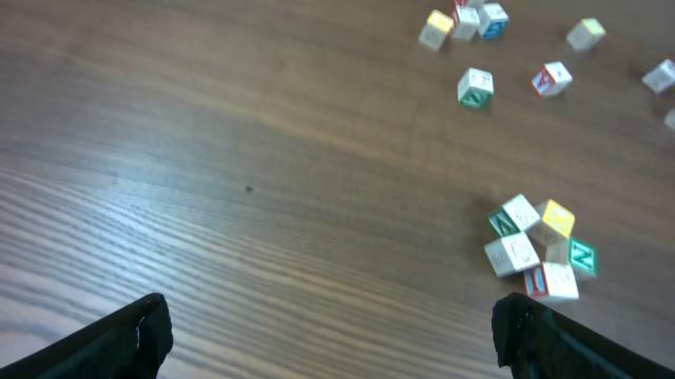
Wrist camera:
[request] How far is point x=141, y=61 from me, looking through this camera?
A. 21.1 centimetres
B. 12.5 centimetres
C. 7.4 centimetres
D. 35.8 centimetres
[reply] D. 35.8 centimetres
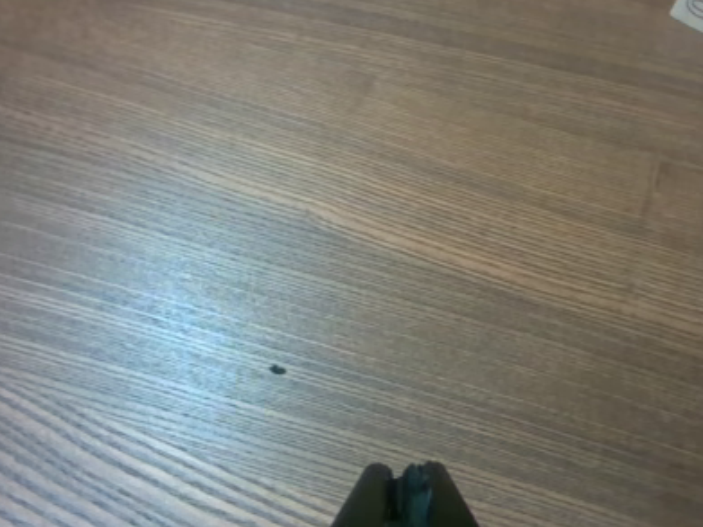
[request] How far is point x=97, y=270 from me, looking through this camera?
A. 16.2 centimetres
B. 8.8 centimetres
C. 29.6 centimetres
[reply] C. 29.6 centimetres
